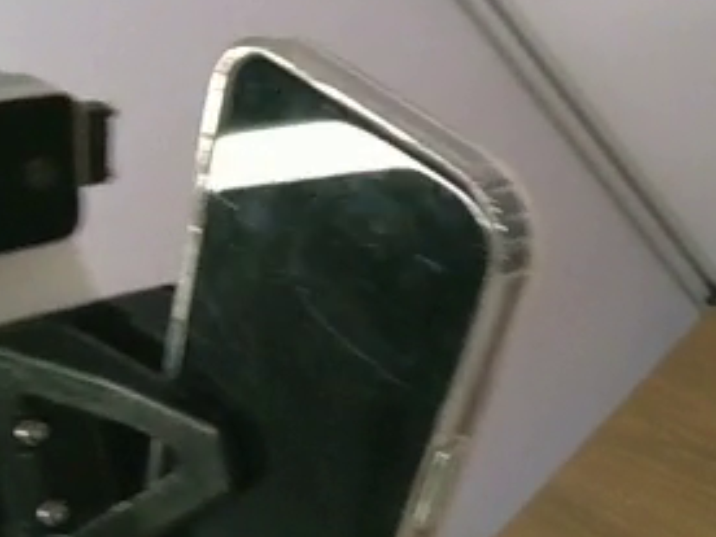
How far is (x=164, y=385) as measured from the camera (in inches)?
8.98

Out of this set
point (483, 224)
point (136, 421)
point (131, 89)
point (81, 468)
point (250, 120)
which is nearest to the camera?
point (483, 224)

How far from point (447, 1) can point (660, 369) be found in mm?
358

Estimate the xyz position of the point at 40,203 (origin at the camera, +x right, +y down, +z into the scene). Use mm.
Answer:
(-84, -17, 268)

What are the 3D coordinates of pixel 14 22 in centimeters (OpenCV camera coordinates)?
(-25.3, -18.1, 75.2)

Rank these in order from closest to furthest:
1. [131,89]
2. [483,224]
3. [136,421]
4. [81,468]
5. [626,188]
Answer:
1. [483,224]
2. [136,421]
3. [81,468]
4. [131,89]
5. [626,188]

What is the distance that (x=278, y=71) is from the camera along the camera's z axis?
0.185 metres

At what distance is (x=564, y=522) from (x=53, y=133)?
0.623 m

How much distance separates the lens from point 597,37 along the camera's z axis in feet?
2.540

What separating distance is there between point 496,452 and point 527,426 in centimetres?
3.7

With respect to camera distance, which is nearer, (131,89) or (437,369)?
(437,369)

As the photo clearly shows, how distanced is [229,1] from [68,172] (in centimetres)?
55.6

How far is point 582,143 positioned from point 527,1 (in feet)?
0.447

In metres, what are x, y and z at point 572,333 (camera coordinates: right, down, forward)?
(0.192, 0.059, 0.911)

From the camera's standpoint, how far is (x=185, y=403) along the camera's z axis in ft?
0.727

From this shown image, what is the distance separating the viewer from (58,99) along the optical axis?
0.857ft

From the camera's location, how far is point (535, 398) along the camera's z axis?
2.973 feet

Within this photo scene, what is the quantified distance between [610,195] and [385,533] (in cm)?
75.8

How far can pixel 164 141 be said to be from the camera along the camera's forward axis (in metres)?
0.793

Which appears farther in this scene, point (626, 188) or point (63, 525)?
point (626, 188)

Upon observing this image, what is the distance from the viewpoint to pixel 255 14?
0.803 metres

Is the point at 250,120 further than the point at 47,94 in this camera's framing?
No

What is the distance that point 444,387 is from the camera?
17.1cm
